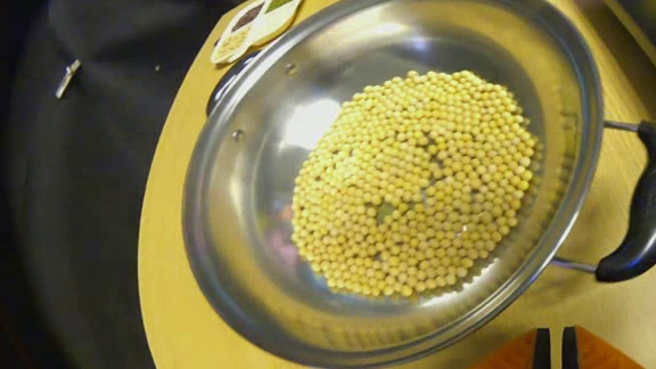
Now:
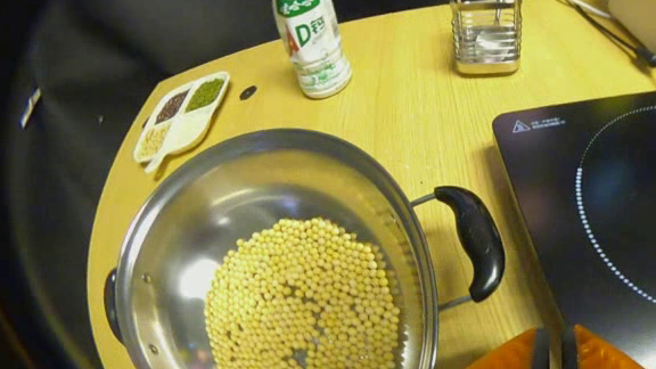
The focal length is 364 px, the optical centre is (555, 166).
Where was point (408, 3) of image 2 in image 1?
out of view
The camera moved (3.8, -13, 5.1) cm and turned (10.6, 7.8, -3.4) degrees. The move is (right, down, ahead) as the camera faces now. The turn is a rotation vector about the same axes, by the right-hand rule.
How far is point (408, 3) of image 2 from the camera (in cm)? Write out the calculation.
Same point in image 1: out of view, so can't triangulate
Depth by eye ≈ 57.8 cm
